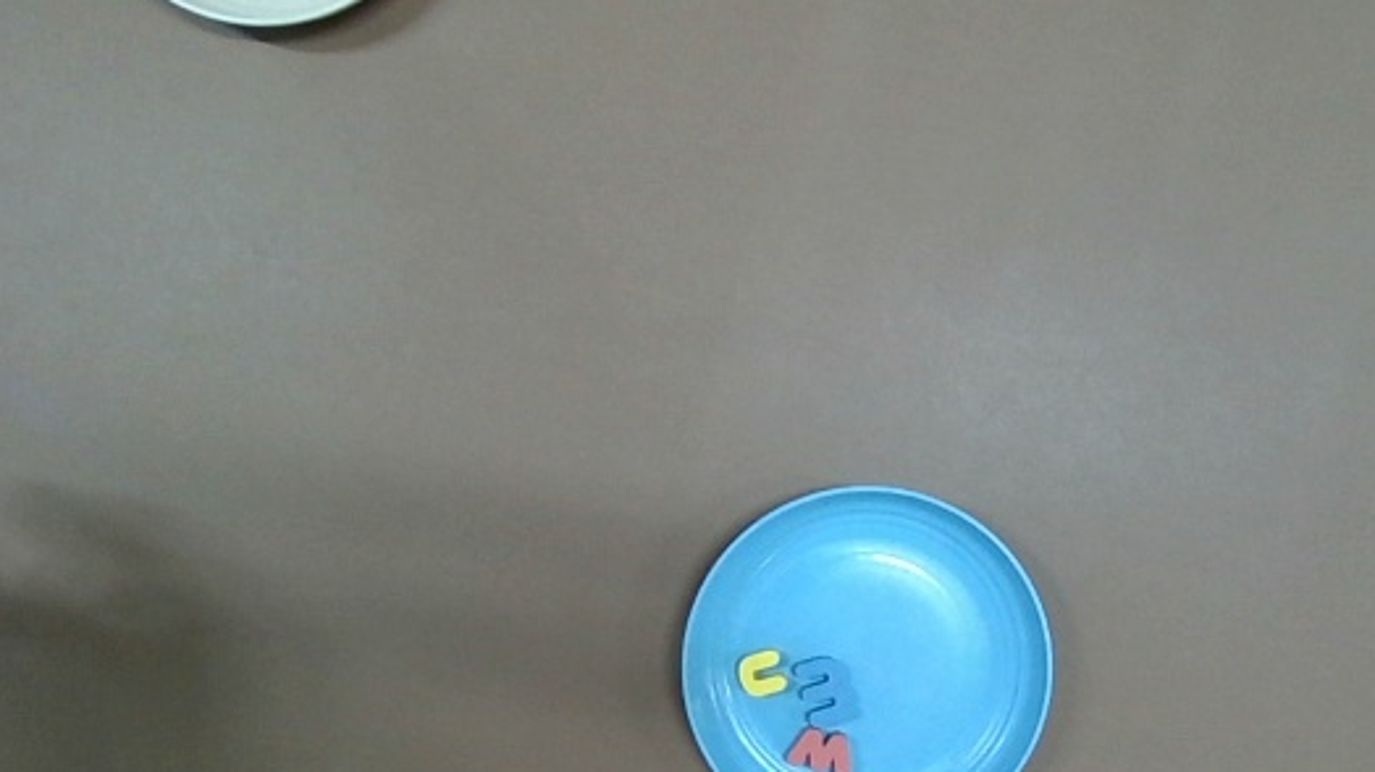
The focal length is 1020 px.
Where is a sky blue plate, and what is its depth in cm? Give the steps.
Position in the image: (869, 649)
Endpoints: (683, 668), (1050, 668)
Apparent size = 1050 - 683 = 367 px
Physical size ≈ 19.7 cm
Depth = focal length · physical size / apparent size = 1020 · 19.7 / 367 = 54.8 cm
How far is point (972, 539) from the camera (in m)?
0.547
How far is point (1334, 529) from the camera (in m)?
0.558
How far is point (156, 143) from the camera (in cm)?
55.1
